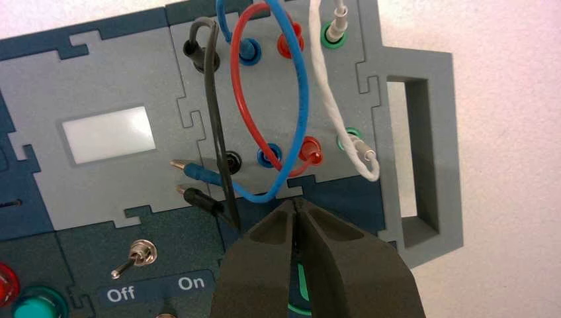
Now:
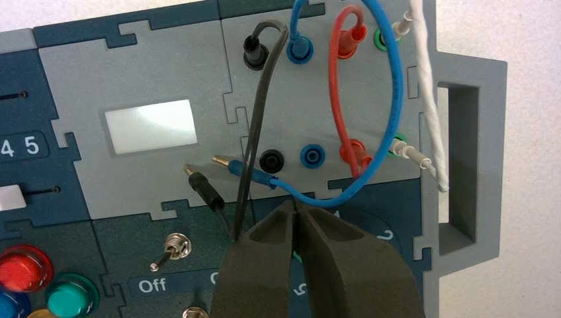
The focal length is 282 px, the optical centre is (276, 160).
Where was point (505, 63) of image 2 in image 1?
[449, 55]
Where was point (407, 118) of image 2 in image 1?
[360, 114]
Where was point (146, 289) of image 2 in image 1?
[115, 298]
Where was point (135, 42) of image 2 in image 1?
[86, 53]
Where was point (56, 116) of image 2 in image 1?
[13, 130]
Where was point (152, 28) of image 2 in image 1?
[103, 37]
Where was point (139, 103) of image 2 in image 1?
[95, 112]
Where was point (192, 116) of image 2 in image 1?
[149, 123]
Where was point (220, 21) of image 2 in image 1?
[169, 28]
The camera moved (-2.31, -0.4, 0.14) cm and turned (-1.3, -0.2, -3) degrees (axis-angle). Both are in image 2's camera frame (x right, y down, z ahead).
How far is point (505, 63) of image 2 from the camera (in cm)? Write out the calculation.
In image 1: (449, 55)
Lens distortion: small
With the camera's turn undone = (449, 55) rotated by (1.3, 0.2, 3) degrees = (457, 57)
Parallax in x = 457 - 505 = -48 px
Pixels from centre = 457 - 276 = 181 px
Depth = (focal length * move right - pixels from centre * move ahead) / parallax = (282 * (-2.31) - 181 * 0.14) / (-48) = (-651.42 - 25.34) / (-48) = -676.76 / (-48) = 14.1 cm
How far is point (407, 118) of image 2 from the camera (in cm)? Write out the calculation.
In image 1: (360, 114)
Lens distortion: small
With the camera's turn undone = (360, 114) rotated by (1.3, 0.2, 3) degrees = (364, 112)
Parallax in x = 364 - 407 = -43 px
Pixels from centre = 364 - 276 = 88 px
Depth = (focal length * move right - pixels from centre * move ahead) / parallax = (282 * (-2.31) - 88 * 0.14) / (-43) = (-651.42 - 12.32) / (-43) = -663.74 / (-43) = 15.4 cm
